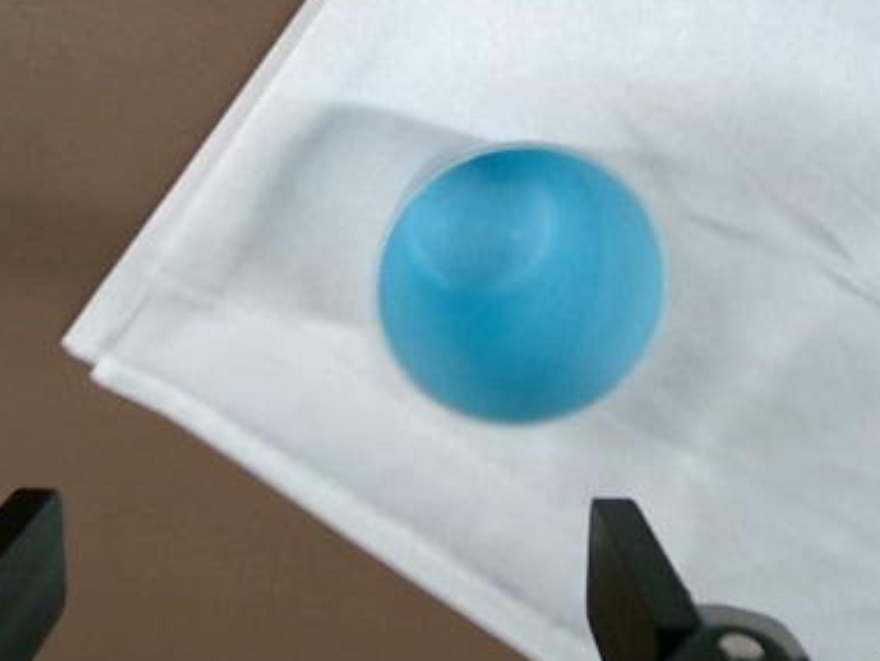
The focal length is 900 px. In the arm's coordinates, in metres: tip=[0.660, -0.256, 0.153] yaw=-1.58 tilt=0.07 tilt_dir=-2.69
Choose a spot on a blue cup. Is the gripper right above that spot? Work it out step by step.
Blue cup: at (520, 287)
Where the gripper would land: (340, 309)
Offset right in the image: about 0.063 m
Offset up in the image: about 0.008 m
Image right, in the arm's axes = (cos(yaw), sin(yaw)) = (cos(-1.58), sin(-1.58)) = (-0.009, -1.000)
Image up, in the arm's axes = (-sin(yaw), cos(yaw)) = (1.000, -0.009)
Move = offset right * image right + offset up * image up = 0.063 * (-0.009, -1.000) + 0.008 * (1.000, -0.009) = (0.007, -0.063) m
Goal = tip + move = (0.660, -0.256) + (0.007, -0.063) = (0.667, -0.319) m
Length of the move = sqrt(0.007^2 + (-0.063)^2) = 0.063 m
Lined up (within 0.02 m)? 0.063 >= 0.02, so no
